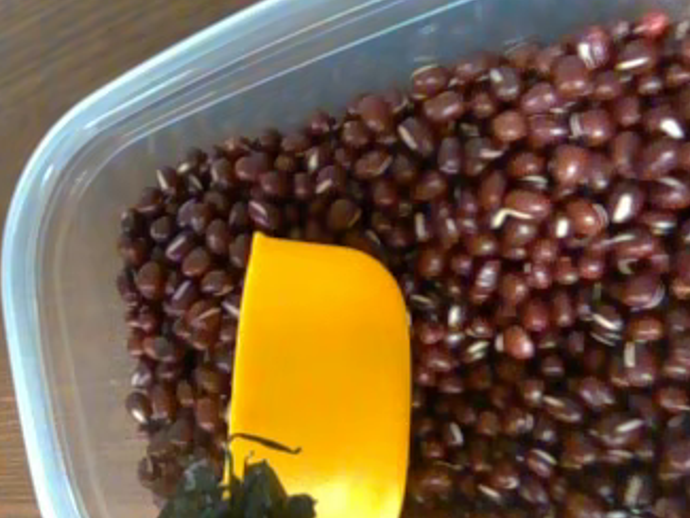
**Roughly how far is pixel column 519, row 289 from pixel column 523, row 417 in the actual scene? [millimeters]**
roughly 25 millimetres

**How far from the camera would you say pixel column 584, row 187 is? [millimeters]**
roughly 134 millimetres

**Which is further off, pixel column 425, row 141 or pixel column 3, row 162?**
pixel column 3, row 162

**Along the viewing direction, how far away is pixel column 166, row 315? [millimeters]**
roughly 158 millimetres

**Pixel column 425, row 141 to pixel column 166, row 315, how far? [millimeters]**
roughly 70 millimetres

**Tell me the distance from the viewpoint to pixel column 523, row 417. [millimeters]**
roughly 142 millimetres

